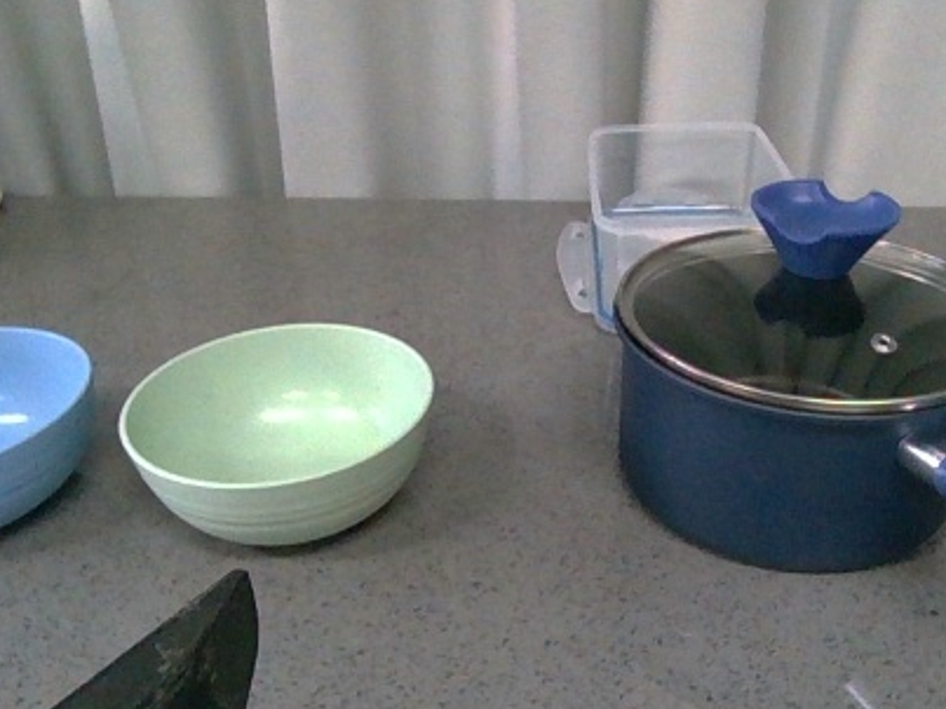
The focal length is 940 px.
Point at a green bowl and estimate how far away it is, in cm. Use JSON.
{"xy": [275, 435], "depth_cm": 46.3}
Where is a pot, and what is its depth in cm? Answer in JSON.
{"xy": [829, 423], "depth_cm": 34.5}
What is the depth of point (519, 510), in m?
0.429
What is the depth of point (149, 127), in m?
0.767
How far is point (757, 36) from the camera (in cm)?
70.7
